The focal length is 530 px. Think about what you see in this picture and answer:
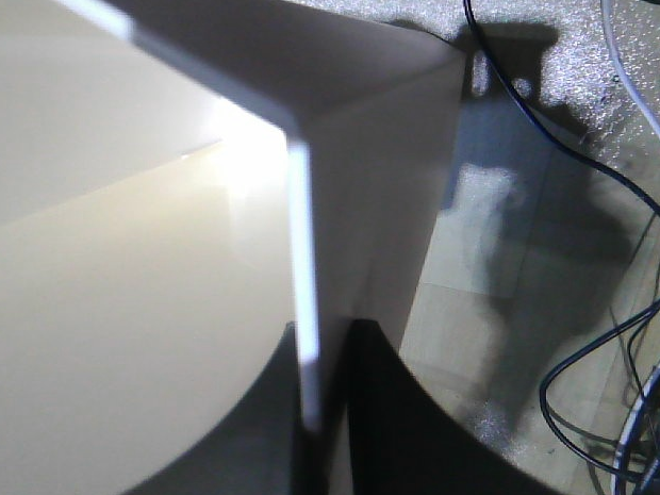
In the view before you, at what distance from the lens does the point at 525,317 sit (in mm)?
648

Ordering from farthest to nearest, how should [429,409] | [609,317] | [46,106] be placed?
[609,317], [46,106], [429,409]

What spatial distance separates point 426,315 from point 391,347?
0.547m

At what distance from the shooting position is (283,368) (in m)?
0.094

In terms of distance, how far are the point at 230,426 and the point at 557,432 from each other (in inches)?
26.86

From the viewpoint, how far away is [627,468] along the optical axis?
63.8cm

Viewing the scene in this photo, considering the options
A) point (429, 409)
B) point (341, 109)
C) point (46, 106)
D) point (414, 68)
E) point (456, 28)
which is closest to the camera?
point (429, 409)

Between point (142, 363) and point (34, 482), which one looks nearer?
point (34, 482)

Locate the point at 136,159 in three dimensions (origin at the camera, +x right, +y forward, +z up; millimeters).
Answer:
(-167, 455, 77)

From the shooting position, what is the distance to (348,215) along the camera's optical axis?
128mm

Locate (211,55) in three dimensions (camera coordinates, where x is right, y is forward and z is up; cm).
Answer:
(-2.0, 8.8, 3.2)

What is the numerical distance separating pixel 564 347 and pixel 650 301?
10.7 centimetres

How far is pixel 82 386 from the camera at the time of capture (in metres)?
0.239

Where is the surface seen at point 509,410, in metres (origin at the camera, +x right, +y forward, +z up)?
(0.229, 0.687, -0.208)

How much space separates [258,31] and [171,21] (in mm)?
28

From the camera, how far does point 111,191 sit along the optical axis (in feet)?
1.415

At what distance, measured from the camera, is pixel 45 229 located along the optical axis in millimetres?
367

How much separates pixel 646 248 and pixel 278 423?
624 millimetres

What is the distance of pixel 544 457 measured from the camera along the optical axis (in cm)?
69.0

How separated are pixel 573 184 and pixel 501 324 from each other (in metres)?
0.188

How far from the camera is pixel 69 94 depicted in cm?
34.1

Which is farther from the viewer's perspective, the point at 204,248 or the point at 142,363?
the point at 204,248
